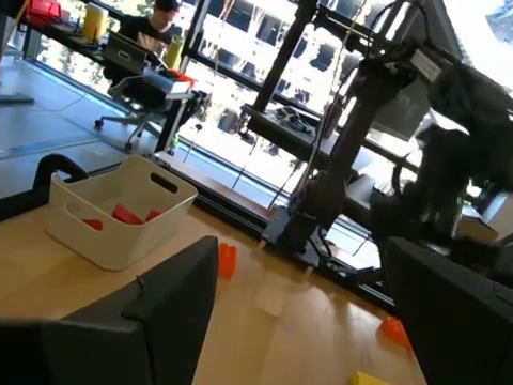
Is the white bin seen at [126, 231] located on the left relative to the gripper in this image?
Yes.
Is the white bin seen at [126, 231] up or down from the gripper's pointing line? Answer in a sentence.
In the gripper frame, the vertical direction toward the white bin seen at [126, 231] is down.
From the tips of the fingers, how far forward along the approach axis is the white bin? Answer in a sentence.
Only counting the approach direction, the white bin is forward of the fingertip plane by 29.1 cm.
